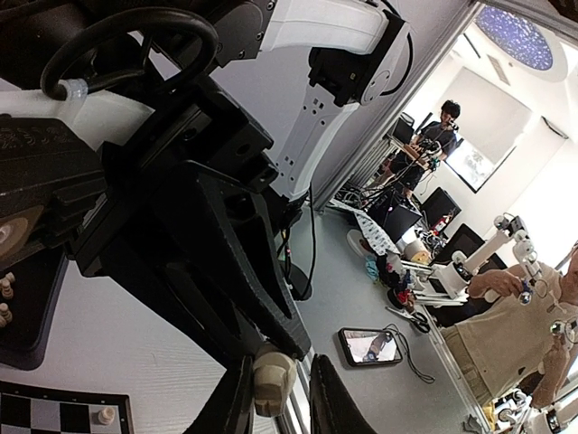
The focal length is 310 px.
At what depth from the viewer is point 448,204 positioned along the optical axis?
4095 mm

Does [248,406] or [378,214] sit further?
[378,214]

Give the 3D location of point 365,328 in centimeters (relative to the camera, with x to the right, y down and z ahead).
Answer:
(17.3, 23.8, 58.6)

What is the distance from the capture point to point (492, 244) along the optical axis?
0.849 meters

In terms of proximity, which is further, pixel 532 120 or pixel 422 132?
pixel 532 120

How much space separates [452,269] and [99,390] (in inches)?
41.09

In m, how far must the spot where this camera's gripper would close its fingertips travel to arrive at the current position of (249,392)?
0.013

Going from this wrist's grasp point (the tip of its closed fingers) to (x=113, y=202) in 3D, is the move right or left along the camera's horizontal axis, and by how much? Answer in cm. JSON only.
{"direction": "left", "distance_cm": 6.3}

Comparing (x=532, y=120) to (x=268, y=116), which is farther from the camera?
(x=532, y=120)

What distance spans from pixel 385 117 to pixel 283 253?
42.6 cm

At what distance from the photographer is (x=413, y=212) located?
2.795 metres

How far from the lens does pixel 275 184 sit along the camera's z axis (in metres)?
0.488

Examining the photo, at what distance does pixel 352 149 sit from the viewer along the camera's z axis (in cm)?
77.4

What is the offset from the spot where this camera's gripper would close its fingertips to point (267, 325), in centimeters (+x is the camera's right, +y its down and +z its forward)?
(-0.4, -1.3, 1.1)

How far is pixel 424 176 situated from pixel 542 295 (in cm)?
243.7

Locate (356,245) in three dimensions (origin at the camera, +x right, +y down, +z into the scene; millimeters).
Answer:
(206, 90, 821)

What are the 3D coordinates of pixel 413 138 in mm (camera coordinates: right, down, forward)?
(1294, -718, 2765)

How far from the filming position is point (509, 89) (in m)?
3.447

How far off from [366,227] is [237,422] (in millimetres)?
787

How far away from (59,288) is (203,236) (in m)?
0.331

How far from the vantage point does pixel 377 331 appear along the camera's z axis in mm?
582

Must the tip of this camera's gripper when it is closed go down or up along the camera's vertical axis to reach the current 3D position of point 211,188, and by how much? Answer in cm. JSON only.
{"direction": "up", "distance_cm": 6.1}

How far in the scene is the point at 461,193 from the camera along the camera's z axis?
4.086m

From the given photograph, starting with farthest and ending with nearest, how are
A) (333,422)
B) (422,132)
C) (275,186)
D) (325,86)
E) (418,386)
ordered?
1. (422,132)
2. (418,386)
3. (275,186)
4. (325,86)
5. (333,422)

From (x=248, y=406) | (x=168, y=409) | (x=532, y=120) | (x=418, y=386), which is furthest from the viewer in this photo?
(x=532, y=120)

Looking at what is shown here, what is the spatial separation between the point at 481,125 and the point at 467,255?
3.767 meters

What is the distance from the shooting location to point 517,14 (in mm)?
482
